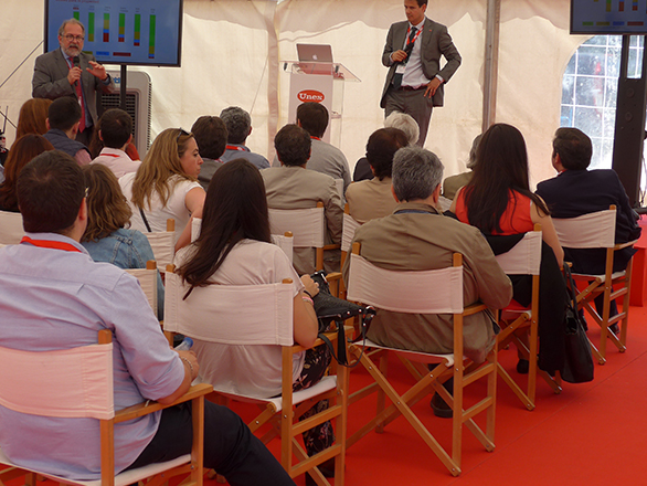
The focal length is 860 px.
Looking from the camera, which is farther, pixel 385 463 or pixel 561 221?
pixel 561 221

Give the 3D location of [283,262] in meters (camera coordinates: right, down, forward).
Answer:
(-0.12, 0.06, 2.54)

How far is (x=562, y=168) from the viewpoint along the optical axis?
4.53m

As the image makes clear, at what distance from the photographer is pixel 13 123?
8.86 meters

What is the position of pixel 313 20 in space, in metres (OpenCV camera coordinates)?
(-0.11, -2.34, 8.98)

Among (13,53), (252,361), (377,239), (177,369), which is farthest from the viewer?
(13,53)

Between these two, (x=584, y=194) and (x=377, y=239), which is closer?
(x=377, y=239)

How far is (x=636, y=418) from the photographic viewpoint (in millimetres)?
3761

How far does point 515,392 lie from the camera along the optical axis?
391 centimetres

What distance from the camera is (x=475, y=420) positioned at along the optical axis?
375cm

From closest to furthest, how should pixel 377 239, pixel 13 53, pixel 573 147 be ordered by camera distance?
pixel 377 239, pixel 573 147, pixel 13 53

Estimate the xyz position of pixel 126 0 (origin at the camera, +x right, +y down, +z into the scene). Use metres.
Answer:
(-1.68, -2.07, 7.25)

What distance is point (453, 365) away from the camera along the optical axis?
3092mm

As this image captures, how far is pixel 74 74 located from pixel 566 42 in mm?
4476

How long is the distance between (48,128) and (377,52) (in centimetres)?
437

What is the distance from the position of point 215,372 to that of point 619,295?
280cm

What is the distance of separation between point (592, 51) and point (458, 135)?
1.45 m

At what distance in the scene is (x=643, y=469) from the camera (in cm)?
321

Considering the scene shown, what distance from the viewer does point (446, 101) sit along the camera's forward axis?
8482mm

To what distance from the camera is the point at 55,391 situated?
6.19ft

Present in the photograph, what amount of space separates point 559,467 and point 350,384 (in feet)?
3.81

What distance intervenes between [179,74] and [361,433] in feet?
23.5

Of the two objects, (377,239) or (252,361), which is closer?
(252,361)
